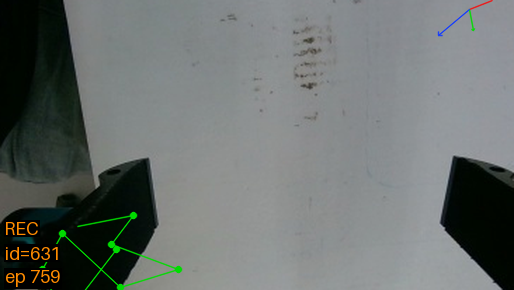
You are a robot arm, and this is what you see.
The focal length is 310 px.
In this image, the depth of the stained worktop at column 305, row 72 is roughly 316 mm.
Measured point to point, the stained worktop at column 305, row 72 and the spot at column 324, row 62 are 21 mm apart.
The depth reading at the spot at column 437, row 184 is 344 mm.
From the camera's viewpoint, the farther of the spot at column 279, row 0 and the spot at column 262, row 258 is the spot at column 262, row 258.
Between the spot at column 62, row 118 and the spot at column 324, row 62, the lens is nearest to the spot at column 324, row 62.
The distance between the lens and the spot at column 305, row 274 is 364 mm.
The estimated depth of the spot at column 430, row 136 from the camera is 332 mm.
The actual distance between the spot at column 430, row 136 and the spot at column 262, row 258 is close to 236 mm.
